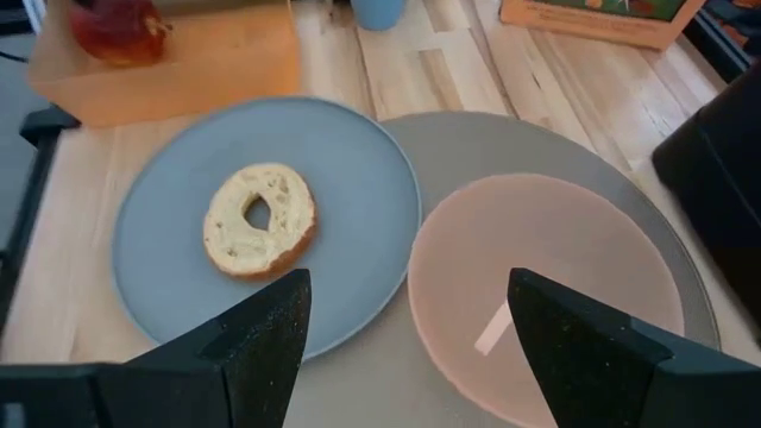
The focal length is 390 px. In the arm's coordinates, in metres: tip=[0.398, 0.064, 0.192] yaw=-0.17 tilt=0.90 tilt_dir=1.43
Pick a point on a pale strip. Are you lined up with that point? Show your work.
Pale strip: at (491, 329)
Where the gripper would land if lowered straight down: (404, 383)
Offset right in the image ≈ 0.068 m
Offset up in the image ≈ 0.039 m
Image right, in the arm's axes = (cos(yaw), sin(yaw)) = (cos(-0.17), sin(-0.17)) = (0.986, -0.169)
Image up, in the arm's axes = (-sin(yaw), cos(yaw)) = (0.169, 0.986)
Move = offset right × image right + offset up × image up = 0.068 × (0.986, -0.169) + 0.039 × (0.169, 0.986) = (0.074, 0.027) m
Target = tip + move = (0.398, 0.064) + (0.074, 0.027) = (0.472, 0.091) m
Length of the move = √(0.074² + 0.027²) = 0.079 m
Lined up (within 0.02 m)? 0.079 ≥ 0.02, so no
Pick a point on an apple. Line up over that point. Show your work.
Apple: at (117, 29)
Where the gripper would land if lowered straight down: (404, 383)
Offset right in the image ≈ -0.281 m
Offset up in the image ≈ 0.320 m
Image right, in the arm's axes = (cos(yaw), sin(yaw)) = (cos(-0.17), sin(-0.17)) = (0.986, -0.169)
Image up, in the arm's axes = (-sin(yaw), cos(yaw)) = (0.169, 0.986)
Move = offset right × image right + offset up × image up = -0.281 × (0.986, -0.169) + 0.320 × (0.169, 0.986) = (-0.223, 0.363) m
Target = tip + move = (0.398, 0.064) + (-0.223, 0.363) = (0.175, 0.427) m
Length of the move = √((-0.223)² + 0.363²) = 0.426 m
Lined up before the move (within 0.02 m)? 0.426 ≥ 0.02, so no
